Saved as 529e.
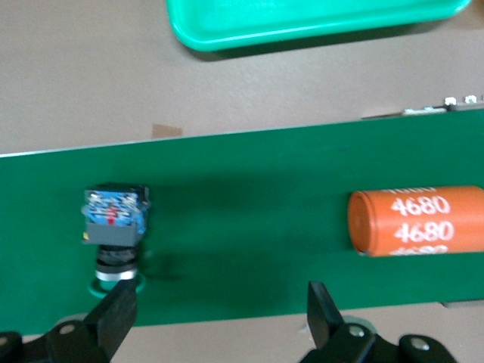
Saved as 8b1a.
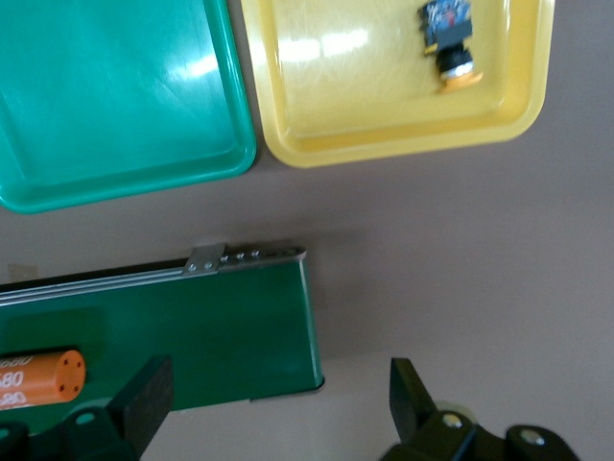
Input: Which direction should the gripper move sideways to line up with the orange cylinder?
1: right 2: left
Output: 2: left
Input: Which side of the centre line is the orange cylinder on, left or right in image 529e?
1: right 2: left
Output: 1: right
